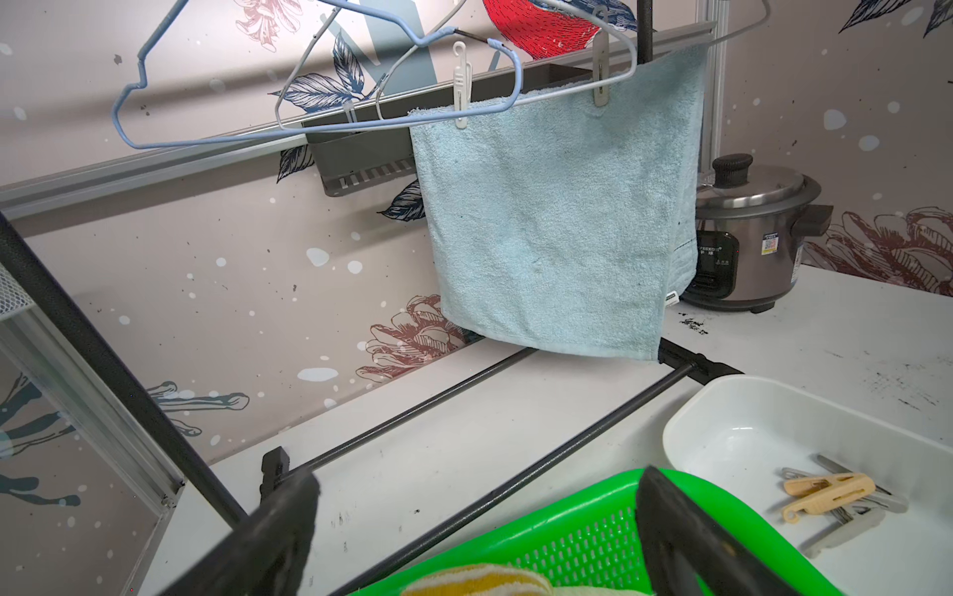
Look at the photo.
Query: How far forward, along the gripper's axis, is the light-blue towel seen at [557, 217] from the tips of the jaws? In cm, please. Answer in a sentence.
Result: Along the tool axis, the light-blue towel seen at [557, 217] sits beyond the tool tip by 33.1 centimetres.
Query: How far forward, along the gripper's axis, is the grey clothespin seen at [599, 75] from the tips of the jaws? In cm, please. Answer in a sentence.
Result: Along the tool axis, the grey clothespin seen at [599, 75] sits beyond the tool tip by 31.6 centimetres.
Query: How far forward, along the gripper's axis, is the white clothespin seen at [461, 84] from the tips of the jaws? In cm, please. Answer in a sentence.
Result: Along the tool axis, the white clothespin seen at [461, 84] sits beyond the tool tip by 34.0 centimetres.
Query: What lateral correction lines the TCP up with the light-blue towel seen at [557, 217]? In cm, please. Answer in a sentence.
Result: Lining my fingers up with the light-blue towel seen at [557, 217] takes a sideways move of 9.9 centimetres to the right.
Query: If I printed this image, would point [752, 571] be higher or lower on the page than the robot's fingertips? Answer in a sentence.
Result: Point [752, 571] is lower in the image.
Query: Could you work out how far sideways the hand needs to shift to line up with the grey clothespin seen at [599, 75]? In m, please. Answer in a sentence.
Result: The lateral shift required before the jaws line up with the grey clothespin seen at [599, 75] is 0.121 metres to the right.
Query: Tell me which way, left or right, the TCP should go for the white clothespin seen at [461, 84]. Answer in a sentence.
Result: With respect to the fingers, the white clothespin seen at [461, 84] is located on the left.
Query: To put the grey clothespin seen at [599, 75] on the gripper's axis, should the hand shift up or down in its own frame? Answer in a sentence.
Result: For pointing at the grey clothespin seen at [599, 75], the required vertical shift in the gripper's own frame is up.
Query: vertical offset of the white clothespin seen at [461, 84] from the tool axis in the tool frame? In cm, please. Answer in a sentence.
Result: In the gripper frame, the vertical correction needed to align with the white clothespin seen at [461, 84] is 11.0 centimetres up.
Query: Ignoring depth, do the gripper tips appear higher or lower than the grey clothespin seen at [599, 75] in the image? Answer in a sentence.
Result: The gripper tips are lower in the image.
